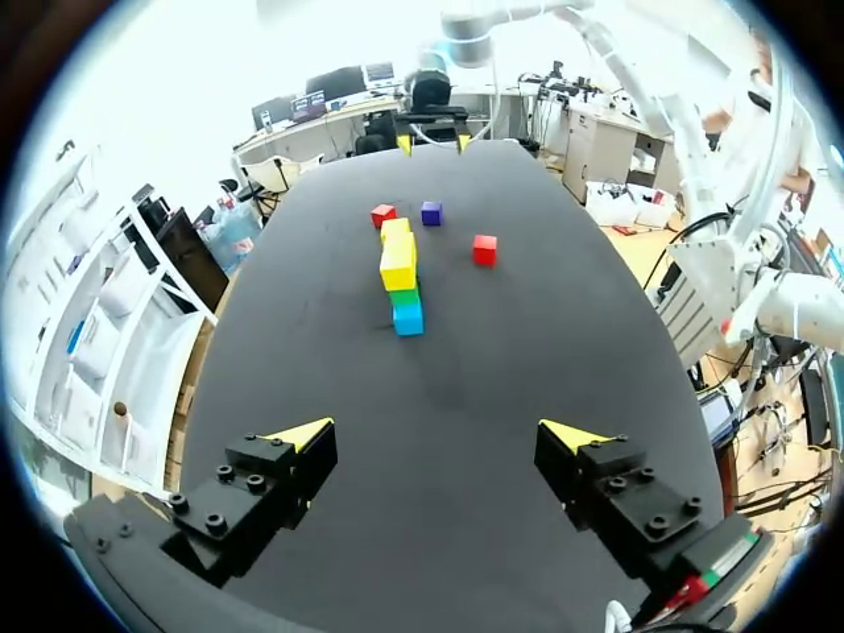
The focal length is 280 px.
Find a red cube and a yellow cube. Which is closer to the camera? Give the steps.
Red cube: at (484, 251), depth ≈ 36.5 cm
Yellow cube: at (400, 249), depth ≈ 27.9 cm
Depths: 27.9 < 36.5
Closer to the camera: yellow cube
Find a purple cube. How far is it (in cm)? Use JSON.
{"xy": [431, 210], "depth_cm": 42.8}
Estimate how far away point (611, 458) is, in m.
0.068
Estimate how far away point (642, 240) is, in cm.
159.1
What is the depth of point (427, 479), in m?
0.229
